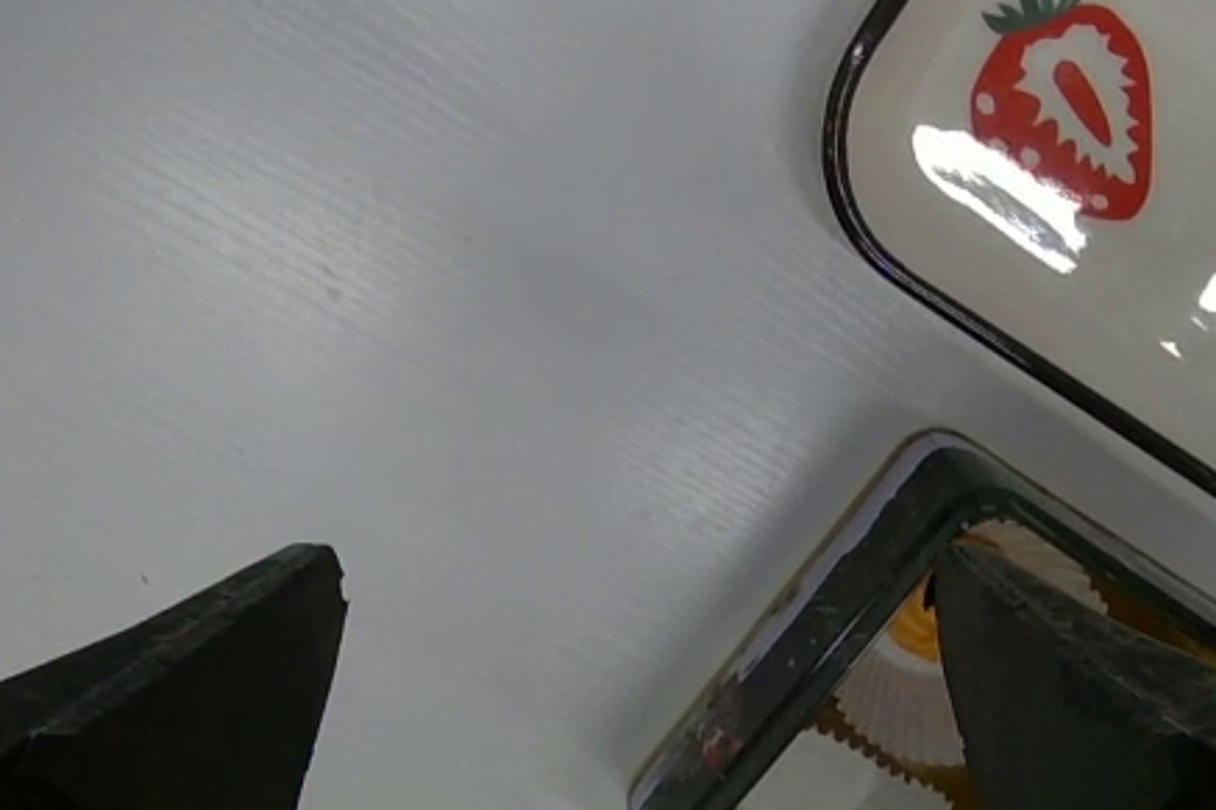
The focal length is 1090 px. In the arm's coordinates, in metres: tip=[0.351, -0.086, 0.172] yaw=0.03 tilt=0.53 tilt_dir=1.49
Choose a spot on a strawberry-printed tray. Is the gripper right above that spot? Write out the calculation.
Strawberry-printed tray: at (1192, 118)
Where the gripper would land: (620, 297)
Error right in the picture ≈ 0.150 m
Error up in the picture ≈ 0.047 m
Picture right, in the arm's axes = (cos(yaw), sin(yaw)) = (cos(0.03), sin(0.03)) = (1.000, 0.030)
Picture up, in the arm's axes = (-sin(yaw), cos(yaw)) = (-0.030, 1.000)
Move = error right × picture right + error up × picture up = 0.150 × (1.000, 0.030) + 0.047 × (-0.030, 1.000) = (0.149, 0.051) m
Target = tip + move = (0.351, -0.086) + (0.149, 0.051) = (0.500, -0.035) m
Distance to move = √(0.149² + 0.051²) = 0.157 m
Lined up (within 0.02 m)? 0.157 ≥ 0.02, so no
